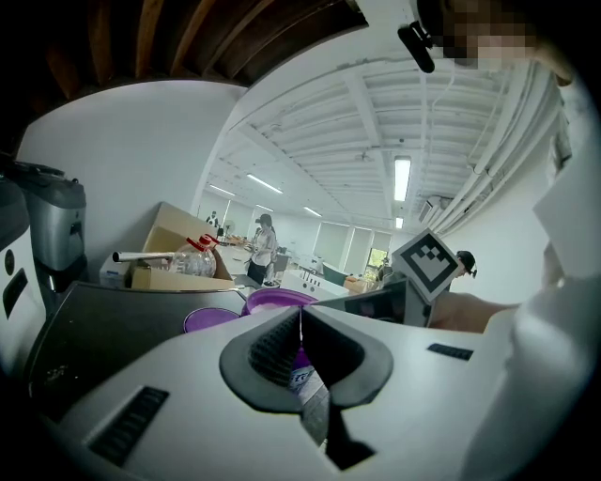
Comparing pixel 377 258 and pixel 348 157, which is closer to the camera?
pixel 348 157

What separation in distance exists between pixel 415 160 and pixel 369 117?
89.4 cm

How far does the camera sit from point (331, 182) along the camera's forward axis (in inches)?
127.07

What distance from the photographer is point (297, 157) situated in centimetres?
252.3

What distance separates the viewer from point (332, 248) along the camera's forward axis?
4.76 m

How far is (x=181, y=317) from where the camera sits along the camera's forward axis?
283mm

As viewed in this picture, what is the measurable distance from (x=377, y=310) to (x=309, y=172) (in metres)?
3.28

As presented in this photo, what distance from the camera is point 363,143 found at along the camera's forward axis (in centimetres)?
167.1

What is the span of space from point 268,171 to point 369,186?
95.66 inches

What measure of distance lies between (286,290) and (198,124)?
1.54 meters

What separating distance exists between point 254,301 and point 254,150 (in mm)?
3011

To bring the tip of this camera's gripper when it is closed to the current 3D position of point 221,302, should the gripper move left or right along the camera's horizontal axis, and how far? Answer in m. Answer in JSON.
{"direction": "left", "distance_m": 0.269}

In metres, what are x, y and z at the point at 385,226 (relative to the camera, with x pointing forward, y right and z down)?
(4.044, 2.721, -0.329)

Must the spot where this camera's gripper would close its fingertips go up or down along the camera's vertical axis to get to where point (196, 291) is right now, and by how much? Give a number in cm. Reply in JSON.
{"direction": "down", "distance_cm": 14.2}

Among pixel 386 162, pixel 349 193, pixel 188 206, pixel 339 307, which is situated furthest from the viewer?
pixel 349 193

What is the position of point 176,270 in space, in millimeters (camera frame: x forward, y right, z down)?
(600, -640, 172)

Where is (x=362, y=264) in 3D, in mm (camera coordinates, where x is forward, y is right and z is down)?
(4227, 2035, 858)

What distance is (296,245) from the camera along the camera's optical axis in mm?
5246

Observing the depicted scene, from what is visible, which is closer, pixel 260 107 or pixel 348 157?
pixel 260 107

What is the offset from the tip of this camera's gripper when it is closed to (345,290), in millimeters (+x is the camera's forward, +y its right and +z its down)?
(2882, 1036, 1146)

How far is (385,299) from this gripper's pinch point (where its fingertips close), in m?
0.09

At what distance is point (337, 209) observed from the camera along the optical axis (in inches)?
180.44

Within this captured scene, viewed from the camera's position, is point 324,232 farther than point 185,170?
Yes

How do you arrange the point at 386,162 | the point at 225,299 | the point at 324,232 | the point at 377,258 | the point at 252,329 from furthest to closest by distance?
1. the point at 324,232
2. the point at 377,258
3. the point at 386,162
4. the point at 225,299
5. the point at 252,329

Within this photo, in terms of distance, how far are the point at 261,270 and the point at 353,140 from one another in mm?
2376

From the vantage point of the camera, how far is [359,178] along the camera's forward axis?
2.64 metres

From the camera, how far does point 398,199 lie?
7.007ft
